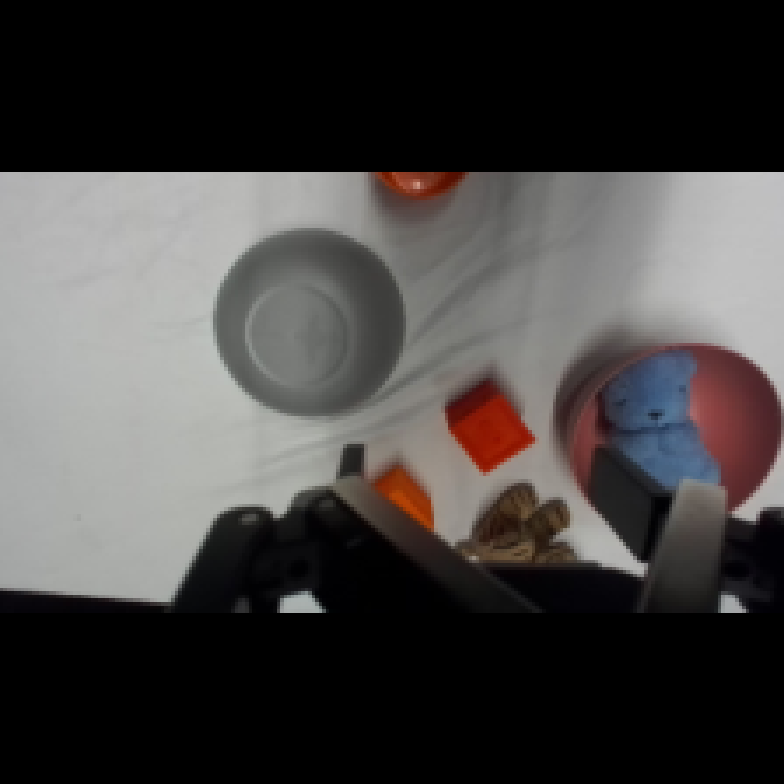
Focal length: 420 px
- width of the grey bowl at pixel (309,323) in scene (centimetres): 16
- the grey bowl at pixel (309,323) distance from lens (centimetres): 34
